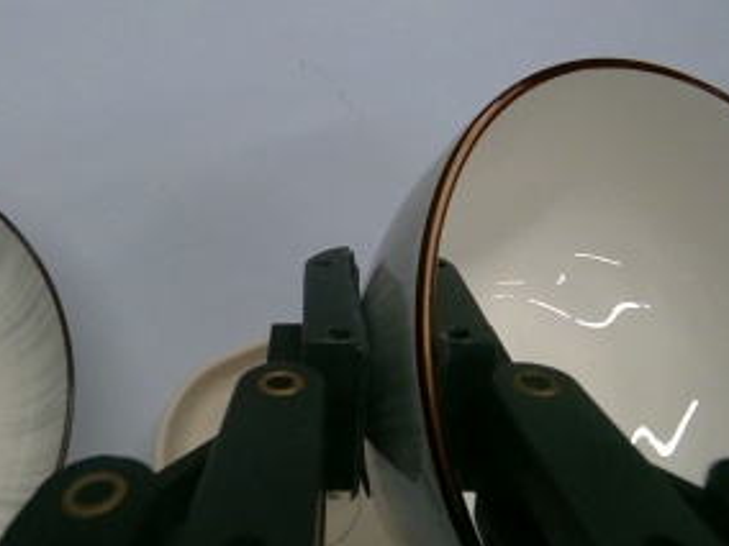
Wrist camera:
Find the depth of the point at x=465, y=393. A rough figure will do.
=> Estimated at 0.08 meters.
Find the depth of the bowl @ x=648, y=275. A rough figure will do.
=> Estimated at 0.13 meters.
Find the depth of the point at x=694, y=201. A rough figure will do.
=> Estimated at 0.11 meters.
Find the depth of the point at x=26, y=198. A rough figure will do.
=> Estimated at 0.20 meters.
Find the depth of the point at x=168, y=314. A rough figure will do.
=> Estimated at 0.20 meters.
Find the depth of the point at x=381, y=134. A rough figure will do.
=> Estimated at 0.27 meters.
